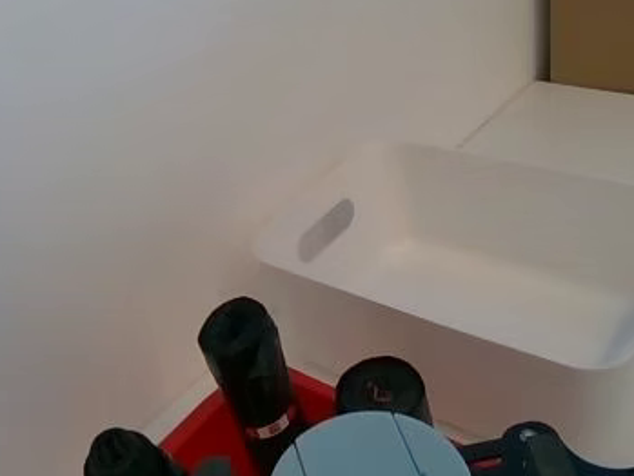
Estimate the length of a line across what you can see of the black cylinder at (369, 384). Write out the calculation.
Physical span ≈ 4.4 cm
Opposite edges: (339, 381), (425, 392)
Span in pixels = √((425 - 339)² + (392 - 381)²) = 87 px
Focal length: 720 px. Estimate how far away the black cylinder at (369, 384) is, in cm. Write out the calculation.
Depth = focal length · physical span / span in pixels = 720 · 4.4 / 87 = 36.4 cm
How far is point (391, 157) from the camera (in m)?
0.667
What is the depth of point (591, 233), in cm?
58.5
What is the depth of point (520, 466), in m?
0.217
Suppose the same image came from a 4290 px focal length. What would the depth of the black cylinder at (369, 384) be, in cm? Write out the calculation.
Depth = focal length · physical span / span in pixels = 4290 · 4.4 / 87 = 217.0 cm
